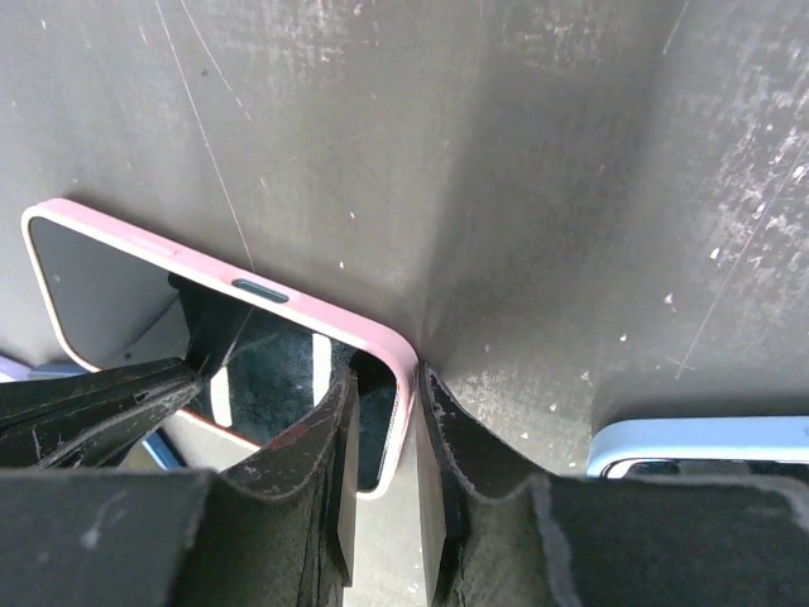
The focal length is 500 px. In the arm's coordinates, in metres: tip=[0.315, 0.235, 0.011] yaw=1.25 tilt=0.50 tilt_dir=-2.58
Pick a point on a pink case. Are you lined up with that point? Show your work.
Pink case: pixel (367, 331)
Where the gripper would land: (392, 374)
Offset right in the image ≈ -0.007 m
Offset up in the image ≈ 0.015 m
Image right, in the arm's axes = (cos(yaw), sin(yaw)) = (cos(1.25), sin(1.25)) = (0.315, 0.949)
Image up, in the arm's axes = (-sin(yaw), cos(yaw)) = (-0.949, 0.315)
Move = offset right × image right + offset up × image up = -0.007 × (0.315, 0.949) + 0.015 × (-0.949, 0.315) = (-0.016, -0.002) m
New position = tip + move = (0.315, 0.235) + (-0.016, -0.002) = (0.299, 0.233) m
Length of the move = √((-0.016)² + (-0.002)²) = 0.016 m
Lined up (within 0.02 m)? 0.016 < 0.02, so yes
